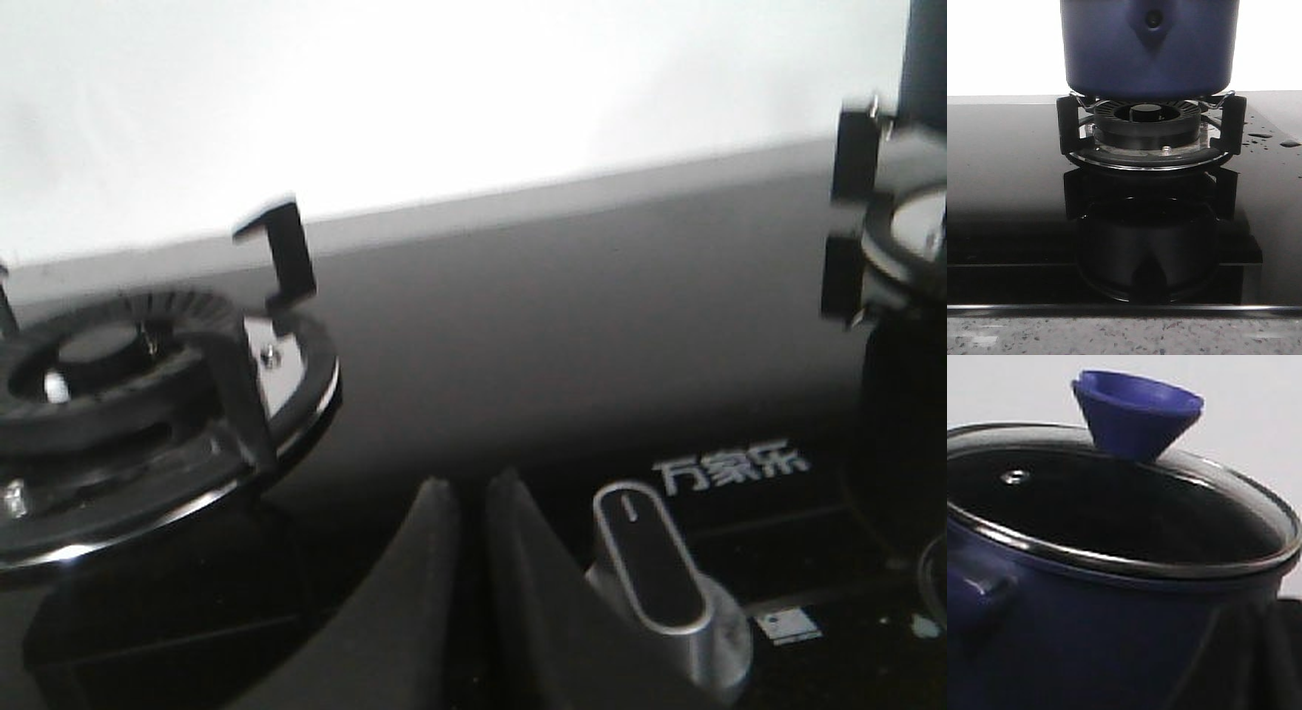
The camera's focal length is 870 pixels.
### Which has the larger distance to the camera, the spot at (1088, 464) or the pot @ (1076, 611)?
the spot at (1088, 464)

### Which has the larger distance to the camera, the blue cone-shaped knob @ (1139, 409) or the spot at (1252, 370)?
the spot at (1252, 370)

### Which has the larger distance to the camera, the spot at (1044, 634) or the spot at (1278, 446)?
the spot at (1278, 446)

### Which has the larger distance to the camera, the spot at (1204, 445) or the spot at (1117, 412)?
the spot at (1204, 445)

